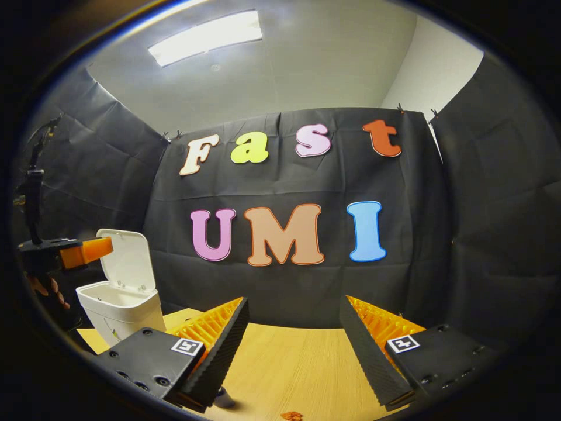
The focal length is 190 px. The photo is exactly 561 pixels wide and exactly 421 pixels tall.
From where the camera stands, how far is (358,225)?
787mm

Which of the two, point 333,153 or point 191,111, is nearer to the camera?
point 333,153

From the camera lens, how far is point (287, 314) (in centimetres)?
74.2

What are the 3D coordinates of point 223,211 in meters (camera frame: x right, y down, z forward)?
(-0.293, 0.000, 0.966)

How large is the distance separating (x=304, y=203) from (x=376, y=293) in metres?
0.56

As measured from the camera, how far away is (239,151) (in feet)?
3.55

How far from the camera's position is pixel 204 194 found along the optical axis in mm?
1043

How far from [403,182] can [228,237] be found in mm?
917

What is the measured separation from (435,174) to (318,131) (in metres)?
0.69

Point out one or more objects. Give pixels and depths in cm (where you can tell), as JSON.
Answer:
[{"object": "desk", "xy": [293, 368], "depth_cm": 37.8}, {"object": "small orange-brown scrap", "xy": [291, 416]}]

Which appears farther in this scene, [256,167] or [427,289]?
[256,167]

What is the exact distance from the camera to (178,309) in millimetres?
866

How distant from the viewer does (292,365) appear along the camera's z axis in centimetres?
39.3

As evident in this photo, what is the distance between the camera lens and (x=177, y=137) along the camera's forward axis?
1329 millimetres

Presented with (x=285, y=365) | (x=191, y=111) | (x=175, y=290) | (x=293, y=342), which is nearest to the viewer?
(x=285, y=365)

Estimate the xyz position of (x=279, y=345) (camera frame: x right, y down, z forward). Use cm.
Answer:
(-1.0, 54.6, 52.9)

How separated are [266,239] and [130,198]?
101.3 cm

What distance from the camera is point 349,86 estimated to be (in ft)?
5.42
